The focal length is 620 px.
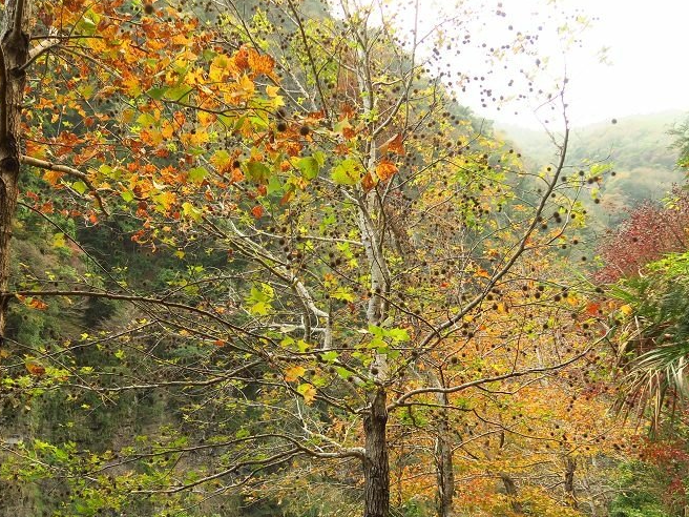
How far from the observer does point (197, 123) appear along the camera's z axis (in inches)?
147

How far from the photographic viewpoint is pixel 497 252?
5140mm

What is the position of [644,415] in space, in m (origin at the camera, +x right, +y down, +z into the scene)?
(2.47, 1.31, 5.31)

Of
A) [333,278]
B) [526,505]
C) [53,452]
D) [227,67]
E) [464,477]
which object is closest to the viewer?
[227,67]

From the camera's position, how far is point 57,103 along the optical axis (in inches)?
152

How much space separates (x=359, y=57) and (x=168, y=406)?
1870 centimetres

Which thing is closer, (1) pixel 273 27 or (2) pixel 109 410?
(1) pixel 273 27

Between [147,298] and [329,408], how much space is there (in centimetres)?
517

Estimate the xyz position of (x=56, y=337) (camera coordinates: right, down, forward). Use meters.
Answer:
(-9.53, 2.62, 19.45)

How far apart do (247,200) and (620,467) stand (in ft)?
49.8

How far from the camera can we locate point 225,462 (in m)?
5.03

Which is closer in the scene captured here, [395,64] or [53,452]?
[53,452]

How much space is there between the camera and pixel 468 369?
19.0 feet

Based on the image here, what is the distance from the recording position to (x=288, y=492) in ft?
28.8

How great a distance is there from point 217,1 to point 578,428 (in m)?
6.75

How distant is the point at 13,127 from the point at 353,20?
384cm

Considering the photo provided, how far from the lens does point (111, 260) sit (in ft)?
73.7

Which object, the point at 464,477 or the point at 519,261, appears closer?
the point at 464,477

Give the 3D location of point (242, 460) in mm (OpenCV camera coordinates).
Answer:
(-755, 1488, 4412)

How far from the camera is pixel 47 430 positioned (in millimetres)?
19659

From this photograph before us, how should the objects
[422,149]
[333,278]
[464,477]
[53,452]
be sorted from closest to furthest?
[53,452], [333,278], [422,149], [464,477]

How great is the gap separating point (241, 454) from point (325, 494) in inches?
325

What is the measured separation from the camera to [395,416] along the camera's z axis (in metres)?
5.69
